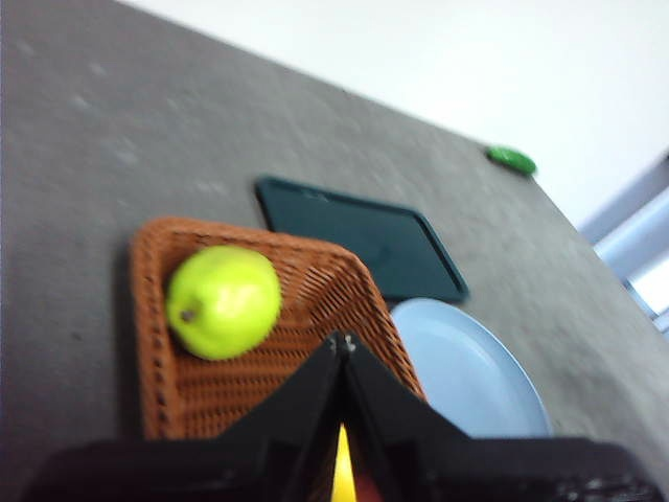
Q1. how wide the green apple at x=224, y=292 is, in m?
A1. 0.072 m.

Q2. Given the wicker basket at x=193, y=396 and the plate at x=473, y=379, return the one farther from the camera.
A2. The plate.

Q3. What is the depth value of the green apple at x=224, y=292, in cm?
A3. 28.6 cm.

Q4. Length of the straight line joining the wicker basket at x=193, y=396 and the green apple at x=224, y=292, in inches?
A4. 2.9 in.

